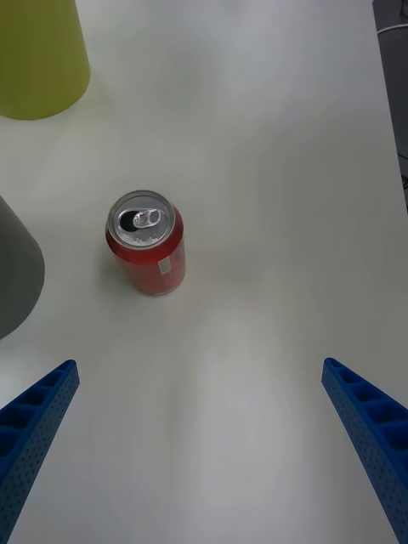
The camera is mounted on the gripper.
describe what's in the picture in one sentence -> an opened red and silver soda can stands on a white table, with a yellow-green object and a gray object partly in view at the left and blue gripper fingers at the bottom corners.
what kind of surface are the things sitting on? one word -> table
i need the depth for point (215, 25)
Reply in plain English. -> The camera is separated from point (215, 25) by 53.0 centimeters.
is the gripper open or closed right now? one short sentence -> the gripper is open.
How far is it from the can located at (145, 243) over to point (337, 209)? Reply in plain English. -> The can located at (145, 243) and point (337, 209) sit about 27.5 centimeters from each other.
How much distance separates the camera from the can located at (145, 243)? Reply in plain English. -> From the look of it, the can located at (145, 243) is 26.7 centimeters from the camera.
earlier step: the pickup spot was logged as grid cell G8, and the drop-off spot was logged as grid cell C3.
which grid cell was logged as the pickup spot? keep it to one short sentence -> the pickup spot was grid cell G8.
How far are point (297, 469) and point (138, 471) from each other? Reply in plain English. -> The Euclidean distance from point (297, 469) to point (138, 471) measures 15.5 centimeters.
